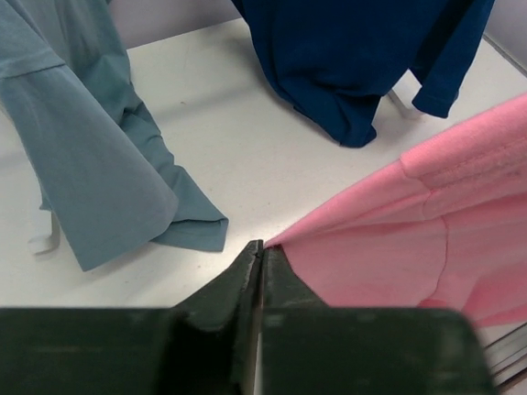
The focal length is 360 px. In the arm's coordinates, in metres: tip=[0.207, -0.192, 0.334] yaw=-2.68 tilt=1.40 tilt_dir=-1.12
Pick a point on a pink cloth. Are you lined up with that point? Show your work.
Pink cloth: at (465, 225)
Spot straight below the gripper: (258, 354)
Error right in the image ≈ 0.084 m
Error up in the image ≈ 0.011 m
Image right, in the arm's axes = (cos(yaw), sin(yaw)) = (cos(-2.68), sin(-2.68)) = (-0.895, -0.445)
Image up, in the arm's axes = (-sin(yaw), cos(yaw)) = (0.445, -0.895)
Move = error right · image right + error up · image up = 0.084 · (-0.895, -0.445) + 0.011 · (0.445, -0.895) = (-0.070, -0.047) m
New position = tip + move = (0.207, -0.192) + (-0.070, -0.047) = (0.137, -0.239) m
Length of the move = √((-0.070)² + (-0.047)²) = 0.084 m
Lined up (within 0.02 m)? 0.084 ≥ 0.02, so no
